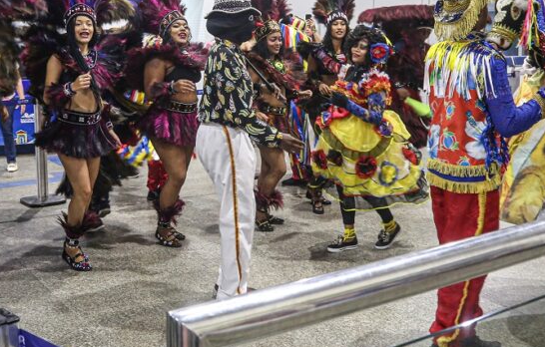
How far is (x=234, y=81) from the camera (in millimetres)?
3581

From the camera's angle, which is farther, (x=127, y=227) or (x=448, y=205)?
(x=127, y=227)

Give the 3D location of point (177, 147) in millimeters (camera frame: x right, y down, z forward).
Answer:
(-640, -177, 4980)

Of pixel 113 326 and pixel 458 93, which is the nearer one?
pixel 458 93

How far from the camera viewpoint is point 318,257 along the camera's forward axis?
4.94 meters

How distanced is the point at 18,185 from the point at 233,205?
13.6 ft

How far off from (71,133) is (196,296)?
1307mm

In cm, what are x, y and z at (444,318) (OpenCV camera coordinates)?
(65, 55, 298)

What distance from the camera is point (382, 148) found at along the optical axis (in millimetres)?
4969

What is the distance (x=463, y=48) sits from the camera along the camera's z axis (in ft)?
9.84

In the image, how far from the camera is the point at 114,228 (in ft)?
18.5

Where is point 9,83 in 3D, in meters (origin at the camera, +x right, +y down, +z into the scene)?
(-1.18, -0.40, 3.24)

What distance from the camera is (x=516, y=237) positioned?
4.60 ft

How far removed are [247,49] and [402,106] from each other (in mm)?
1483

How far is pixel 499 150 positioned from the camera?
10.0ft

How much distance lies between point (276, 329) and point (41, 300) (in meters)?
3.32

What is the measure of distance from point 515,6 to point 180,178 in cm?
272

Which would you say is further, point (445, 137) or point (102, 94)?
point (102, 94)

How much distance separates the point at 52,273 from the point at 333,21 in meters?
3.16

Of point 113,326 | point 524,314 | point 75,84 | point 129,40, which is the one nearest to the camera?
point 524,314

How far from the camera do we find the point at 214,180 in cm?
378

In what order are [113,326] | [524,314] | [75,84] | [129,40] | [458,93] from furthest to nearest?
[129,40], [75,84], [113,326], [458,93], [524,314]

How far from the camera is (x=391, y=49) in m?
5.10
